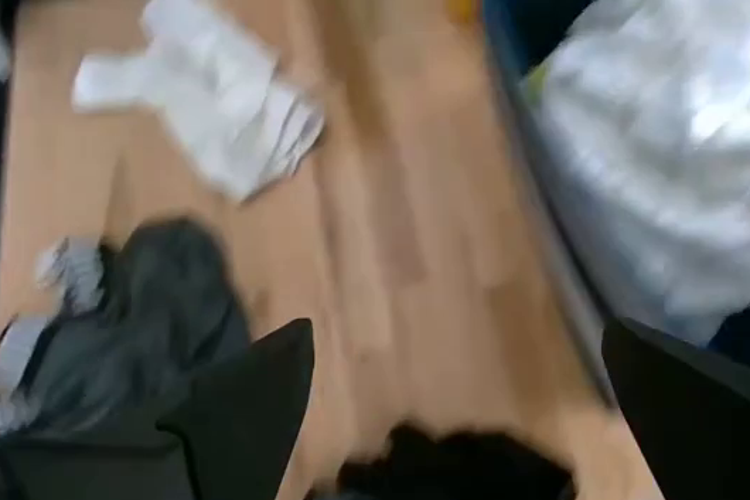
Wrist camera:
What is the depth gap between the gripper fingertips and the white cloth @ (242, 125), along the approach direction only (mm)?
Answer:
364 mm.
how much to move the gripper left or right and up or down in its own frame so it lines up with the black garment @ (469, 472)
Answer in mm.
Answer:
Right by 23 mm, down by 218 mm.
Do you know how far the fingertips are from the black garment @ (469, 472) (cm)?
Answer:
27.7 cm.
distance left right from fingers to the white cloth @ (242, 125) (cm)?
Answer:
Left by 18.7 cm.
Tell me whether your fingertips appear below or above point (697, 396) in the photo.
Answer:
Above.
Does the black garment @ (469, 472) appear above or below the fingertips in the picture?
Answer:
Below.
